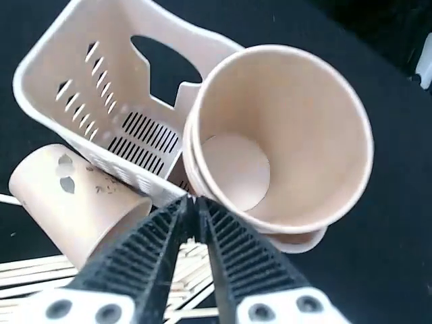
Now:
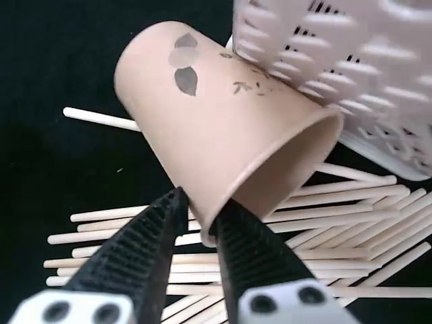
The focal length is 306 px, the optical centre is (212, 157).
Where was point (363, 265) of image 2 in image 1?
[184, 294]
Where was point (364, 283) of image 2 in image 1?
[185, 307]
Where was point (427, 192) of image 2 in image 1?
hidden
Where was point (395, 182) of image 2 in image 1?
hidden
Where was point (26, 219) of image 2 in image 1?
out of view
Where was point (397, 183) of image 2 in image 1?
hidden
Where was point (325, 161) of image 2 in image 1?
hidden
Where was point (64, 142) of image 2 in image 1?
out of view
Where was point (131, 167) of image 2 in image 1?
[21, 232]
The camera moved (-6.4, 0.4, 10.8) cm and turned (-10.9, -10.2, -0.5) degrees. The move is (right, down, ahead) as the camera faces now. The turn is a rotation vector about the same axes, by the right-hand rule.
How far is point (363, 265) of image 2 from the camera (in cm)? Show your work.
Same point in image 1: (184, 294)
Lens distortion: small
With the camera's turn undone = (184, 294) rotated by (10.9, 10.2, 0.5) degrees = (238, 229)
Parallax in x = 238 - 363 = -125 px
Pixels from centre = 238 - 212 = 26 px
Depth = (focal length × move right - pixels from centre × move ahead) / parallax = (306 × (-6.4) - 26 × 10.8) / (-125) = (-1958.4 - 280.8) / (-125) = -2239.2 / (-125) = 17.9 cm
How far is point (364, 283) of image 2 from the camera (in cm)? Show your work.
Same point in image 1: (185, 307)
Lens distortion: small
With the camera's turn undone = (185, 307) rotated by (10.9, 10.2, 0.5) degrees = (239, 240)
Parallax in x = 239 - 364 = -125 px
Pixels from centre = 239 - 212 = 27 px
Depth = (focal length × move right - pixels from centre × move ahead) / parallax = (306 × (-6.4) - 27 × 10.8) / (-125) = (-1958.4 - 291.6) / (-125) = -2250 / (-125) = 18.0 cm
